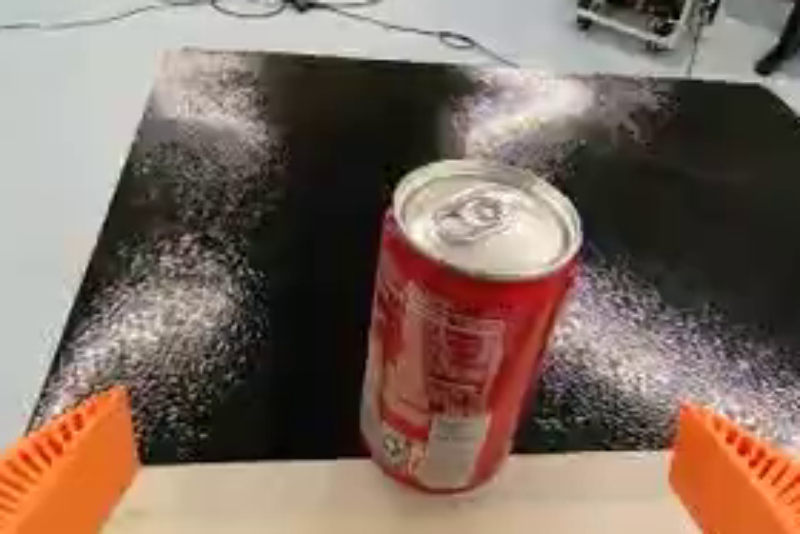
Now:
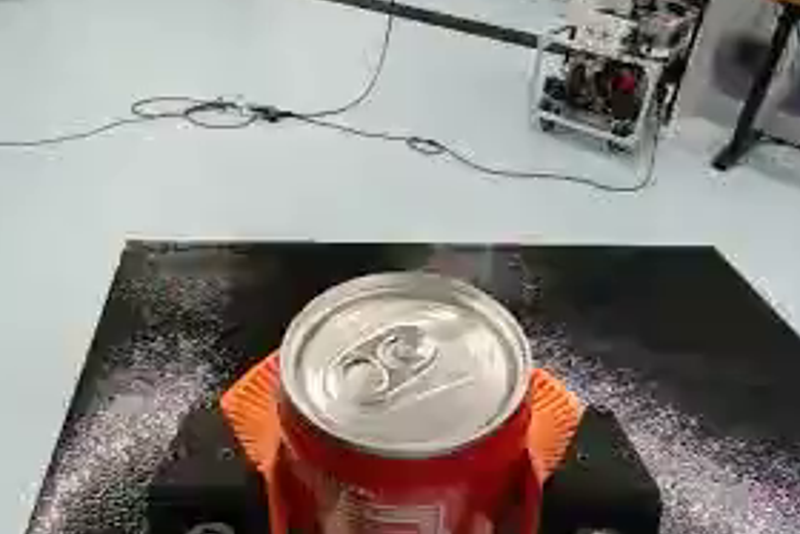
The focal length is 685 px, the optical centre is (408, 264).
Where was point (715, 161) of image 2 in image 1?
[758, 66]
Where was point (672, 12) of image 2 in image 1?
out of view
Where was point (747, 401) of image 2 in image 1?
[795, 214]
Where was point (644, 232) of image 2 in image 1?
hidden
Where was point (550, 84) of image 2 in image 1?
out of view
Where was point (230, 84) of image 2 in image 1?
out of view
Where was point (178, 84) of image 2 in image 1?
out of view
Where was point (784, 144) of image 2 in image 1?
out of view
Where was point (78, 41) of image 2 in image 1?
out of view
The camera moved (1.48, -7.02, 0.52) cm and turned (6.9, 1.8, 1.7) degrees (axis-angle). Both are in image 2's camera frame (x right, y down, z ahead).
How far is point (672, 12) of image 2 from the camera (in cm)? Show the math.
Same point in image 1: out of view, so can't triangulate
Estimated depth ≈ 287.2 cm
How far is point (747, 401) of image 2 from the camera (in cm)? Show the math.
Same point in image 1: (795, 214)
Lens distortion: small
With the camera's turn undone = (795, 214) rotated by (-6.9, -1.8, -1.7) degrees = (766, 286)
Shift in y = 286 - 401 = -115 px
Pixels from centre = 286 - 264 = 22 px
Depth = (focal length * move down - pixels from centre * move ahead) / shift = (685 * (-7.02) - 22 * 0.52) / (-115) = (-4808.7 - 11.44) / (-115) = -4820.14 / (-115) = 41.9 cm
